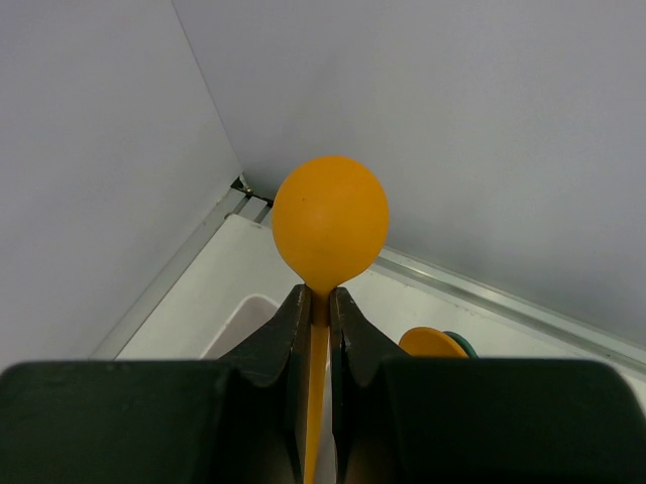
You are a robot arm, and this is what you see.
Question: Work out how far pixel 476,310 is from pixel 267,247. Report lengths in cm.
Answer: Roughly 19.2 cm.

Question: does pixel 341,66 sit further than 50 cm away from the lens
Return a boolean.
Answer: False

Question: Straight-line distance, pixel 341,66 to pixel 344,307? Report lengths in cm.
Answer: Roughly 20.3 cm.

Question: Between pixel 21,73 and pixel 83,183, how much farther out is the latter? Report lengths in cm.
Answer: Roughly 5.8 cm.

